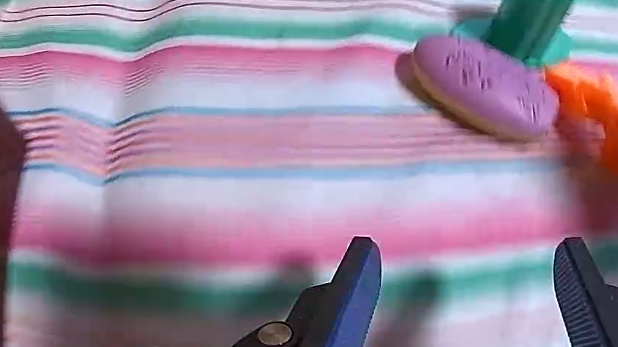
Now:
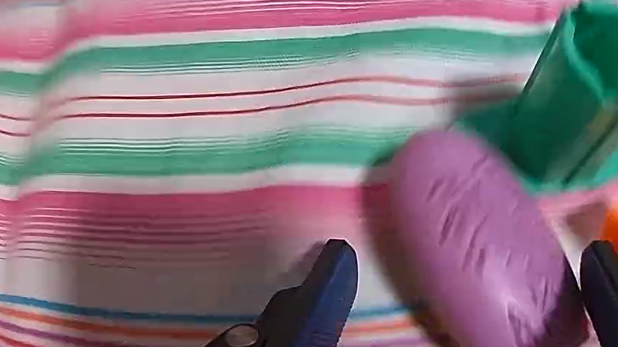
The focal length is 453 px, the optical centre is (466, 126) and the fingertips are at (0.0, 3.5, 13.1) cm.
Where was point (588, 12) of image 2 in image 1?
out of view
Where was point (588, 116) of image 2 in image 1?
[536, 11]
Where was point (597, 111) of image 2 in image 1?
[540, 10]
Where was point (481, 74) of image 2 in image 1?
[474, 3]
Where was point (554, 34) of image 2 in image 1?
out of view
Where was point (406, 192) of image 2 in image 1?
[430, 60]
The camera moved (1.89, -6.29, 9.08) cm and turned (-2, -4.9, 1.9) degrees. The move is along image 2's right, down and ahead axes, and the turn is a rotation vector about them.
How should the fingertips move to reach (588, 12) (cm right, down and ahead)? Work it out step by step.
Match in image 1: out of view, so can't triangulate
Depth by eye ≈ 12.1 cm
Right of the camera ≈ 3.4 cm
Down from the camera ≈ -3.2 cm
From the fingertips = (right, down, depth) - fingertips = (3.4, -3.2, 12.1) - (0.0, 3.5, 13.1) = (3.4, -6.7, -1.0) cm
If I closed now, would that point be between the fingertips? no
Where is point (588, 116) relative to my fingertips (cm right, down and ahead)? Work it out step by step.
Match in image 1: (536, 11)
Lens distortion: small
Without the rotation = (536, 11) rotated by (2, 4.9, -1.9) degrees = (573, -11)
Parallax in y = -11 - 116 = -127 px
Pixels from centre = -11 - 126 = -137 px
Depth = (focal length * move down - pixels from centre * move ahead) / parallax = (453 * (-6.29) - (-137) * 9.08) / (-127) = (-2849.37 - (-1243.96)) / (-127) = -1605.41 / (-127) = 12.6 cm
Right of the camera = (x - centre x) * depth / focal length = (588 - 466) * 12.6 / 453 = 3.4 cm
Down from the camera = (y - centre y) * depth / focal length = (116 - 126) * 12.6 / 453 = -0.3 cm
From the fingertips = (right, down, depth) - fingertips = (3.4, -0.3, 12.6) - (0.0, 3.5, 13.1) = (3.4, -3.8, -0.5) cm
If I closed now, would that point be between the fingertips? no
